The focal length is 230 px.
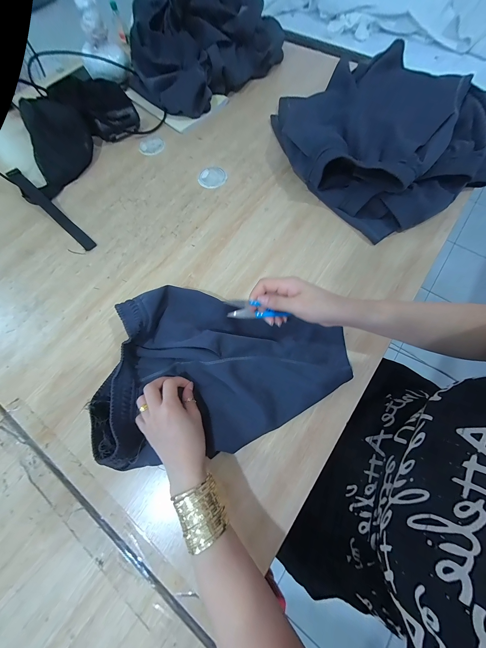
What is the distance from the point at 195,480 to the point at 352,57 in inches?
46.06

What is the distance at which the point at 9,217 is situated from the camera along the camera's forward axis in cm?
51.0

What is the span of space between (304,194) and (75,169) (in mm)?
546

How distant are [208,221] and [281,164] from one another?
0.24 m

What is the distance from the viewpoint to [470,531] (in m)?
0.15

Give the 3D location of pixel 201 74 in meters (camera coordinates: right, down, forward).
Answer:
(-0.103, -0.617, 0.563)

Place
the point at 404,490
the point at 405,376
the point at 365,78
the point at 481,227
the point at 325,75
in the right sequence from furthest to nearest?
the point at 481,227, the point at 325,75, the point at 365,78, the point at 405,376, the point at 404,490

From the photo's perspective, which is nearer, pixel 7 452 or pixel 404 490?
pixel 404 490

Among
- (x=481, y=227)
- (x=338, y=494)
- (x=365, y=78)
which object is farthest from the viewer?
(x=481, y=227)

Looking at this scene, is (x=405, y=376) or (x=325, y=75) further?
(x=325, y=75)

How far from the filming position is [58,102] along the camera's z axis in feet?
1.79

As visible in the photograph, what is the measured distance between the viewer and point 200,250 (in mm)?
465

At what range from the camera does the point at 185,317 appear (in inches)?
14.81

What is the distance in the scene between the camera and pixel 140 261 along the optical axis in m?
0.46

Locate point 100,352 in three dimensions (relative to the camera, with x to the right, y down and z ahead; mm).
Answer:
(-250, 50, 398)

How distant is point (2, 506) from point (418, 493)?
0.52 meters

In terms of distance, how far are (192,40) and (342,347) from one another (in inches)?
31.92

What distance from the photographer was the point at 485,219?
1380 millimetres

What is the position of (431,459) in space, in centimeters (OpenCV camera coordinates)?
(15.7, 11.3, 19.0)

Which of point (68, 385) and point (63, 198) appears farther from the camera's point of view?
point (63, 198)

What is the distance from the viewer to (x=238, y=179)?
525 millimetres

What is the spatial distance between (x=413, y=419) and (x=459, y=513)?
0.500 feet

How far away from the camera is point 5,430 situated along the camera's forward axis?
0.36 m
